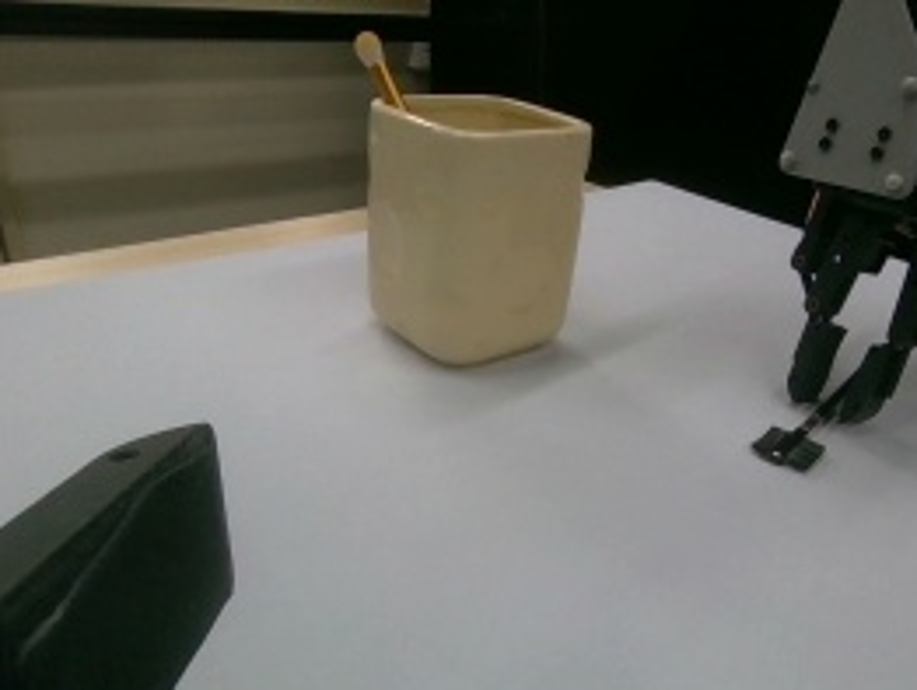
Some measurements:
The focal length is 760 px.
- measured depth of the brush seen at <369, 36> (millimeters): 333
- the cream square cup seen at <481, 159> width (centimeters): 10
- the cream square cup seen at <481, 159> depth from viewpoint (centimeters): 31
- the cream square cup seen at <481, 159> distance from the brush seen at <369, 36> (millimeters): 84
